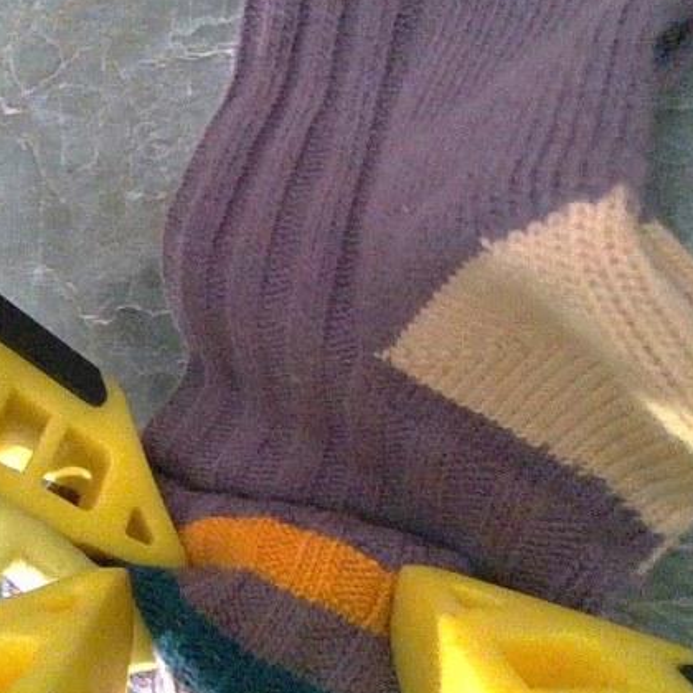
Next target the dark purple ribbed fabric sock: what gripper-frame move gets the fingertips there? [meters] right 0.027; up 0.033; forward 0.010
